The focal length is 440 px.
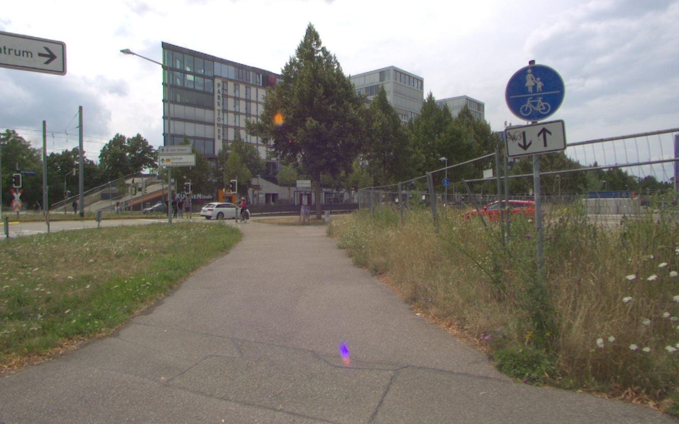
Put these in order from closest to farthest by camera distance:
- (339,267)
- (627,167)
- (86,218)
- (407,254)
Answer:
(627,167) < (407,254) < (339,267) < (86,218)

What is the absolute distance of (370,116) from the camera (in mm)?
32333

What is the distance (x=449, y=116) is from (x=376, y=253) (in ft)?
146

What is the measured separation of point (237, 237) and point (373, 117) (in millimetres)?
18431

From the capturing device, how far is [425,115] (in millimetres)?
50659

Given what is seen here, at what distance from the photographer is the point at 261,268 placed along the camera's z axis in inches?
380

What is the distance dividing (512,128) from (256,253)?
889 cm

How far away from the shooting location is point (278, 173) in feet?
219

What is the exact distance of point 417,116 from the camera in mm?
51796

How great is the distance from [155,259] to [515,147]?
26.8 ft

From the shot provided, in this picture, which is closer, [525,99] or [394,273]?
[525,99]

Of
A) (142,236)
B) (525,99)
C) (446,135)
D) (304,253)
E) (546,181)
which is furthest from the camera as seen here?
(546,181)

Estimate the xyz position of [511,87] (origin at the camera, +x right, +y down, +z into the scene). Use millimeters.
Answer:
(1941, -1356, 5126)

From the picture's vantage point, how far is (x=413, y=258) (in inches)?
289

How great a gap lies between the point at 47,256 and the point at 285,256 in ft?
19.2

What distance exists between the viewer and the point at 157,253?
11262mm

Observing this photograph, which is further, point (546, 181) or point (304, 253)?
point (546, 181)

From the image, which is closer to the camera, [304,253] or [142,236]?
[304,253]

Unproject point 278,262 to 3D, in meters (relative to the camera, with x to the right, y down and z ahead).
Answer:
(-1.49, 1.19, 10.56)

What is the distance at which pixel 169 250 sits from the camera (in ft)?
38.5

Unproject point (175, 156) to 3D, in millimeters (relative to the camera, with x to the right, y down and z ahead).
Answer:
(-10166, -3324, 26318)

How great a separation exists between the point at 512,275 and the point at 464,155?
158 ft

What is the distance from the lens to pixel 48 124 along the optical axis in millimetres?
38399
